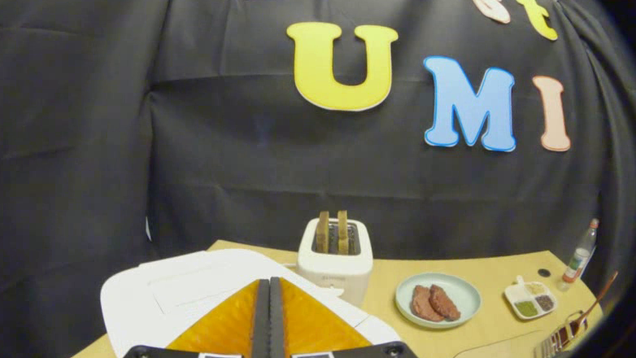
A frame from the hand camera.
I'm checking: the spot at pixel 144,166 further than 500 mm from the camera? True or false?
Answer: True
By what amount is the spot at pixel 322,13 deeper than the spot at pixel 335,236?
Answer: 175 mm
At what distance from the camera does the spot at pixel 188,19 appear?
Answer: 737 mm
